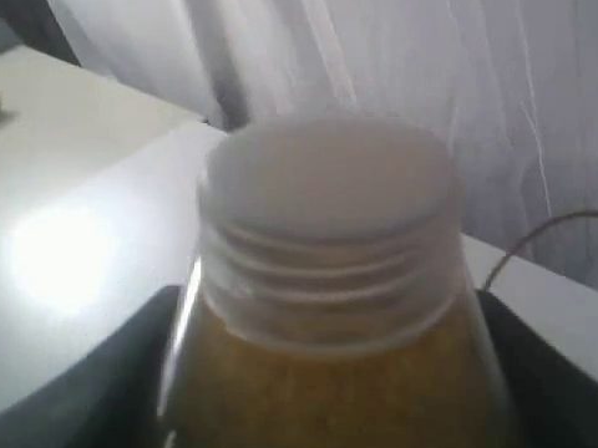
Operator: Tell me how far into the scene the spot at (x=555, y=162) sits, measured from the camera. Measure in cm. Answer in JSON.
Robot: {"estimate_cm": 67.4}
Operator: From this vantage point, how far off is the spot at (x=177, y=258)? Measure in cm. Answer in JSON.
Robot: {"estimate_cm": 89.8}
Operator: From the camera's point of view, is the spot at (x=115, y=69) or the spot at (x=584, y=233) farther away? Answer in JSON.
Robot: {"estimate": "spot at (x=115, y=69)"}
